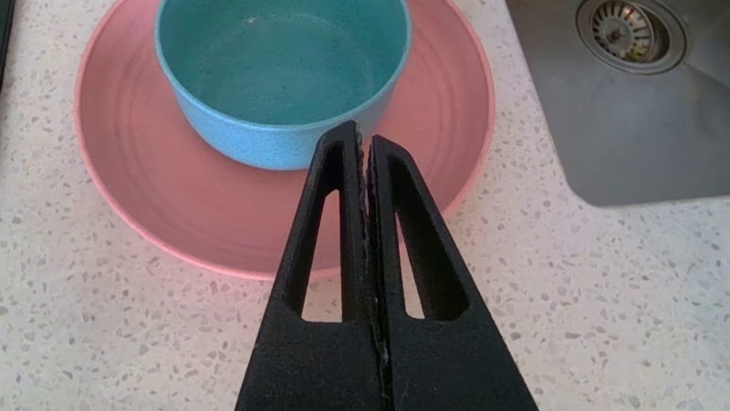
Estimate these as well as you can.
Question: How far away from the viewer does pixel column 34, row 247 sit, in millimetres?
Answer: 266 mm

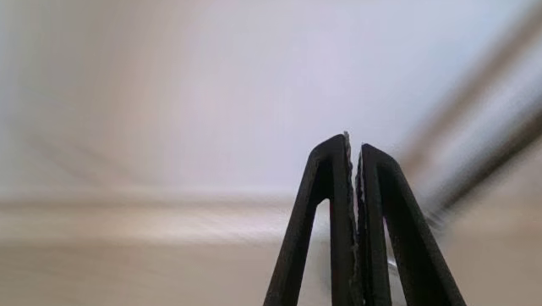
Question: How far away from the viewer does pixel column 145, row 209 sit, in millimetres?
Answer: 411 mm

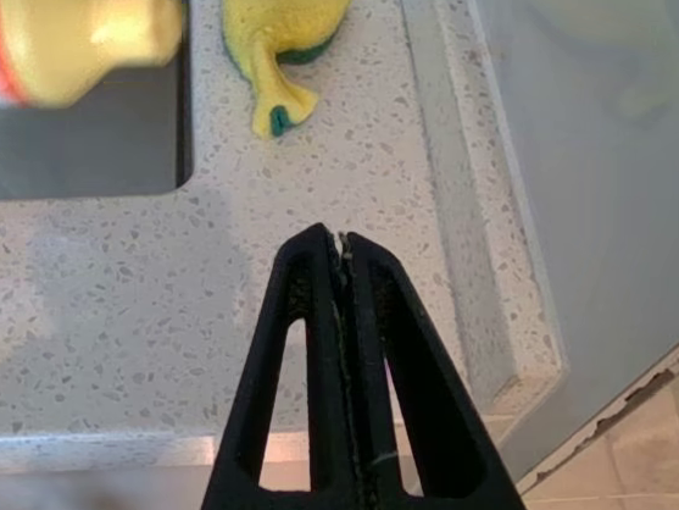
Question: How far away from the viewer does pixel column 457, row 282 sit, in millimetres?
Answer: 320 mm

